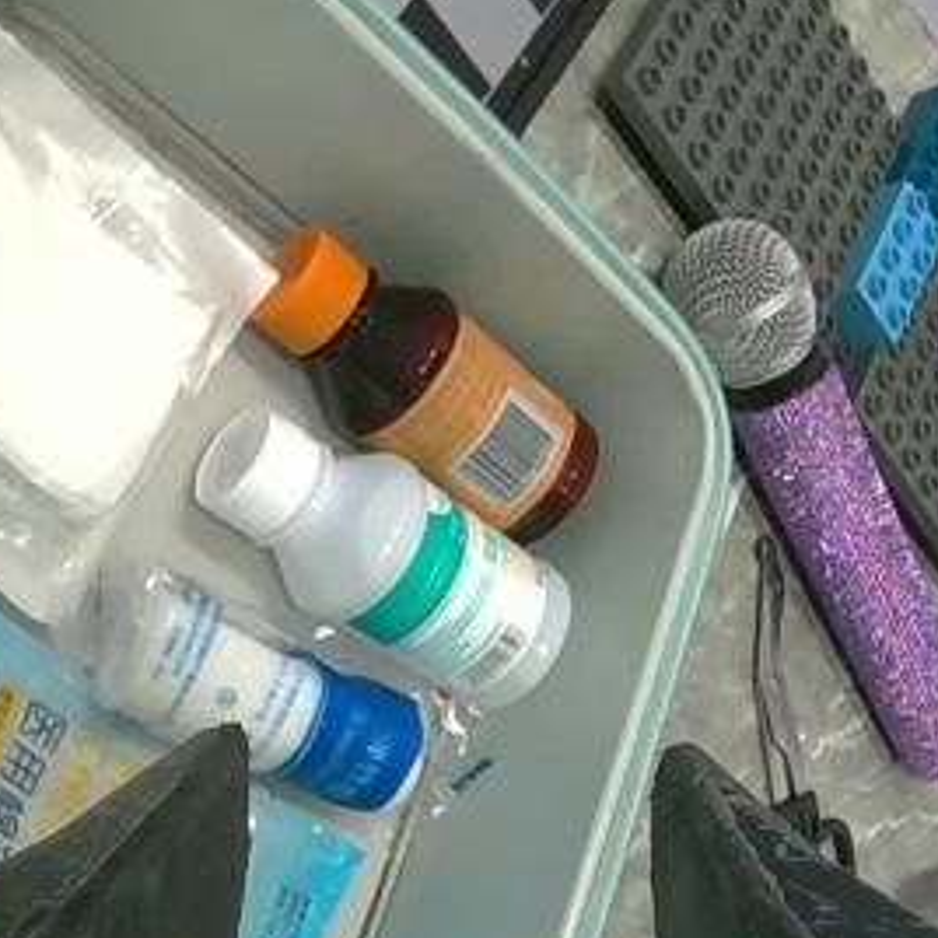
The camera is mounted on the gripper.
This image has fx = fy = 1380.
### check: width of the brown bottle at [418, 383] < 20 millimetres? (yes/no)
no

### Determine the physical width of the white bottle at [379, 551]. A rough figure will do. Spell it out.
forty millimetres

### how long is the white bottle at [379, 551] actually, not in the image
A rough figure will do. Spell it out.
one hundred six millimetres

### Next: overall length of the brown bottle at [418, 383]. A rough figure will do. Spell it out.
one hundred one millimetres

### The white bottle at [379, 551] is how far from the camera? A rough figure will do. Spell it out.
three hundred thirty-three millimetres

